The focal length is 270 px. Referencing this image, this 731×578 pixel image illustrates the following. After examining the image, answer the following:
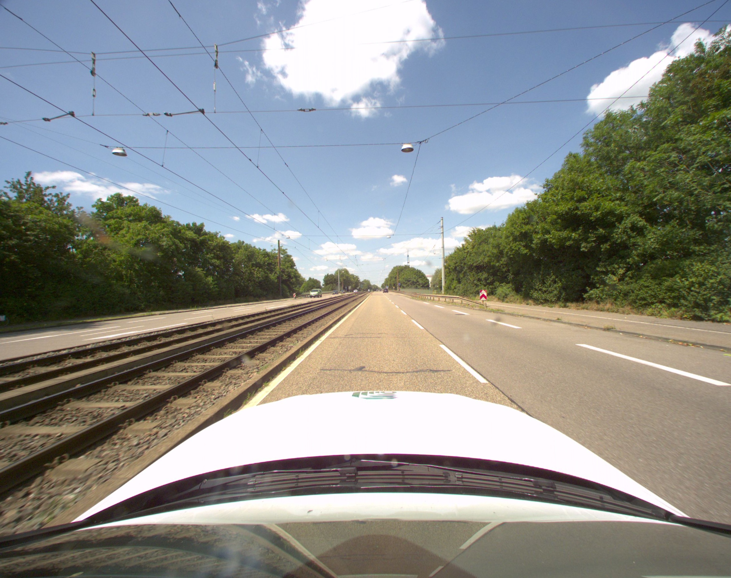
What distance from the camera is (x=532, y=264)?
19976 mm

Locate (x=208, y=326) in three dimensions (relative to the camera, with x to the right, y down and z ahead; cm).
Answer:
(-703, 168, 1189)

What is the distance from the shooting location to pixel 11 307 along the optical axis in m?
18.1

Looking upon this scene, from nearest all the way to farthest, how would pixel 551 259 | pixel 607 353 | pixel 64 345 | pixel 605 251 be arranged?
1. pixel 607 353
2. pixel 64 345
3. pixel 605 251
4. pixel 551 259

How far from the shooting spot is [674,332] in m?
8.26

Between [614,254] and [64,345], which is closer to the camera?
[64,345]

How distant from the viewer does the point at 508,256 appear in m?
22.8

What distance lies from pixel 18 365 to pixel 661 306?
20.2 metres

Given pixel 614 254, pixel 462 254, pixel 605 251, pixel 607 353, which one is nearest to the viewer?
pixel 607 353

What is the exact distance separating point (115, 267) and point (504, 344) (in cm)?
3319

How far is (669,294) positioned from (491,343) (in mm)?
9688

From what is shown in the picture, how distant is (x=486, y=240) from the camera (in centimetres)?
2965

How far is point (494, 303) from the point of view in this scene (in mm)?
22502

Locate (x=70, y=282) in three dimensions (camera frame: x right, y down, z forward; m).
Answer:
(-23.76, -0.36, 21.69)

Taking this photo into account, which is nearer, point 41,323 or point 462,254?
point 41,323

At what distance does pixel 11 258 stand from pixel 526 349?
29.1 m

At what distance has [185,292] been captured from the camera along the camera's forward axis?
31.1 metres

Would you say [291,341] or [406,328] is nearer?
[291,341]

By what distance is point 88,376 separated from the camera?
15.6ft

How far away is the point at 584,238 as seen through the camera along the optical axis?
1458 cm

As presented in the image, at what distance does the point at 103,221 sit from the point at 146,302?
13034 millimetres

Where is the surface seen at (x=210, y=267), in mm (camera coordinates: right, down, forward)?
(-25827, -3242, 44152)

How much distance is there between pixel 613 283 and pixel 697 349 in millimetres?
8014
